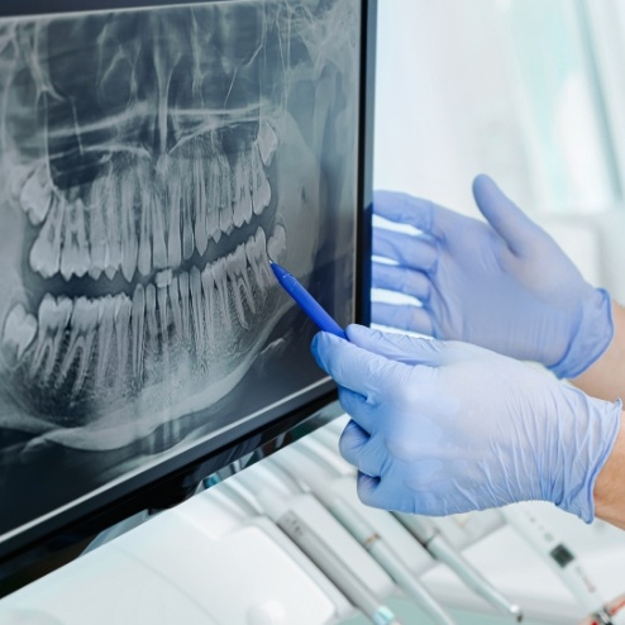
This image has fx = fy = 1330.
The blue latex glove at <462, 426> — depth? ~78.6 centimeters
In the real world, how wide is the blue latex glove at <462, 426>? ~10.2 centimeters
